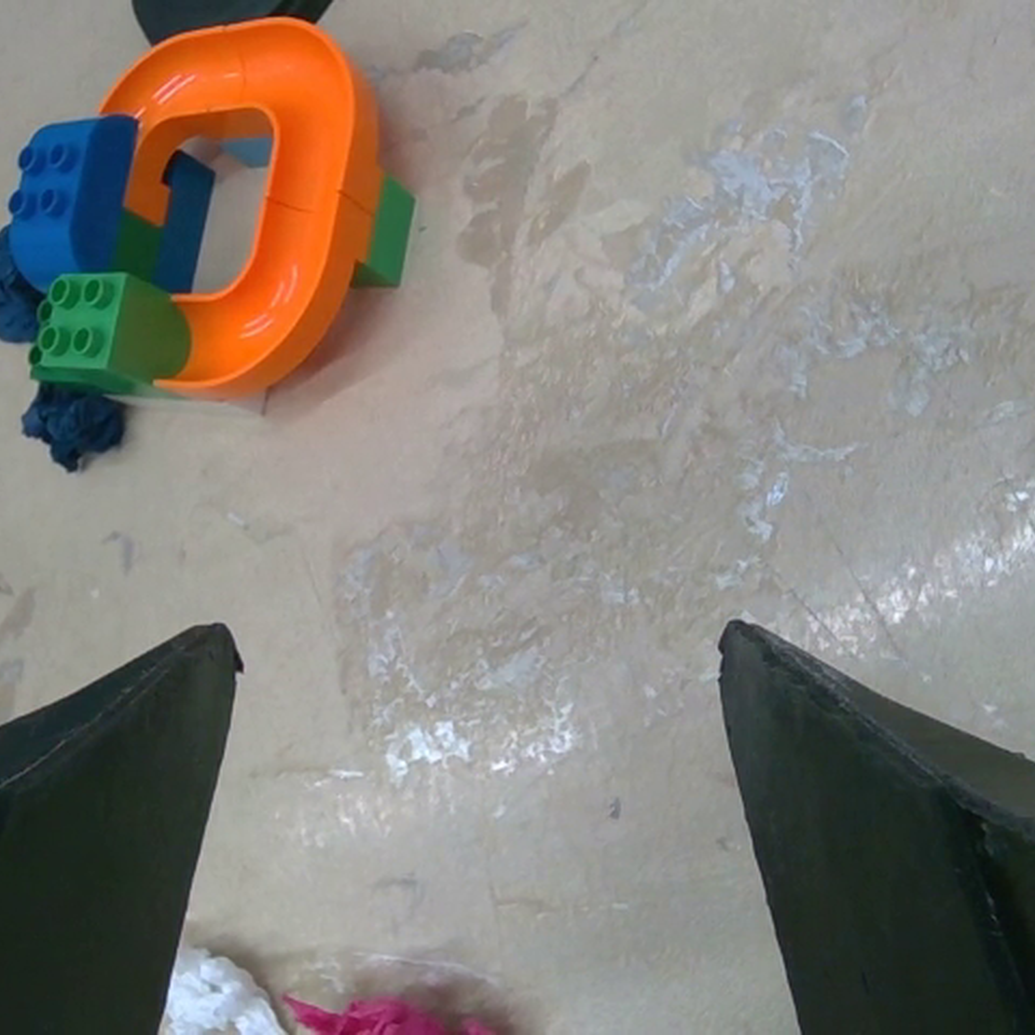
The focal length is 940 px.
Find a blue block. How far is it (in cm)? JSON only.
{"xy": [76, 156], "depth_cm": 31.3}
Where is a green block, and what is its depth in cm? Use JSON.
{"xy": [108, 346], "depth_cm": 29.2}
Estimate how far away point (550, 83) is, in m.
0.300
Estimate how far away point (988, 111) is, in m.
0.238
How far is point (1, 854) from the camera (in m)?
0.077
